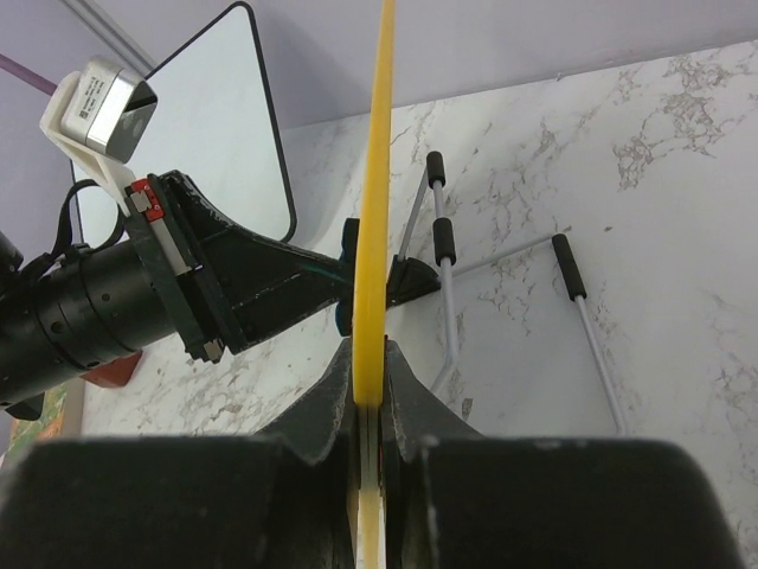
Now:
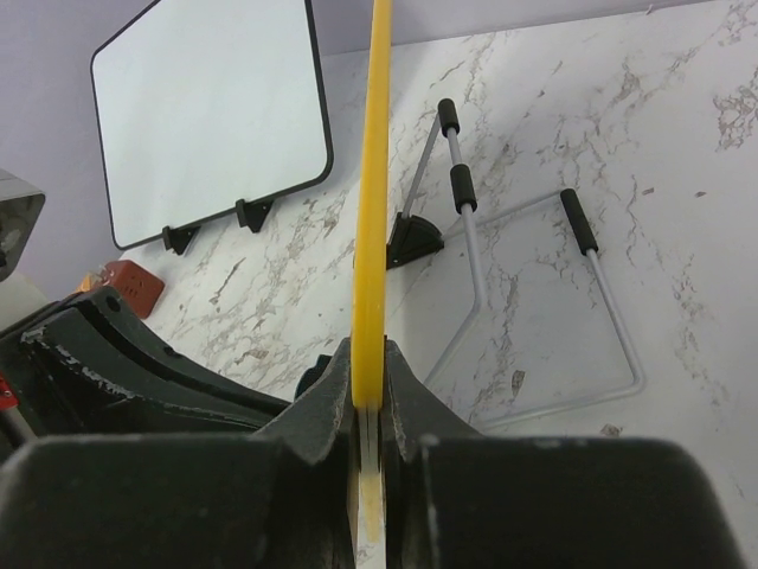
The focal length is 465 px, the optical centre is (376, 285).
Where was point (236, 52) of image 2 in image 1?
[203, 132]
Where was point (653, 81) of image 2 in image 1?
[565, 136]
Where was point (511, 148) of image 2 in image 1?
[452, 200]
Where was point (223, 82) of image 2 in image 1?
[192, 158]
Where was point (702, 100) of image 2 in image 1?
[605, 149]
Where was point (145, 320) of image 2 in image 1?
[124, 387]
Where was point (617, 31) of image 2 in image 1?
[534, 95]
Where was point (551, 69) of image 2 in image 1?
[482, 130]
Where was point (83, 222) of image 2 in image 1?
hidden
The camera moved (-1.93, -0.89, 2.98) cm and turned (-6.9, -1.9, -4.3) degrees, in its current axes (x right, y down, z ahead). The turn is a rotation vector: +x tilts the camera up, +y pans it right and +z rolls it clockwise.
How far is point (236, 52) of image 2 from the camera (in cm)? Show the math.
In image 1: (203, 132)
Lens distortion: small
Corrected for the turn = (203, 132) rotated by (6.9, 1.9, 4.3) degrees = (227, 57)
Parallax in x = 227 - 236 = -9 px, too small to triangulate
Depth by eye ≈ 51.7 cm
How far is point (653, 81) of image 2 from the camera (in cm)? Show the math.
In image 1: (565, 136)
Lens distortion: small
Corrected for the turn = (565, 136) rotated by (6.9, 1.9, 4.3) degrees = (606, 85)
Parallax in x = 606 - 653 = -47 px
Pixels from centre = 606 - 376 = 230 px
Depth = (focal length * move right - pixels from centre * move ahead) / parallax = (465 * (-1.93) - 230 * 2.98) / (-47) = (-897.45 - 685.4) / (-47) = -1582.85 / (-47) = 33.7 cm
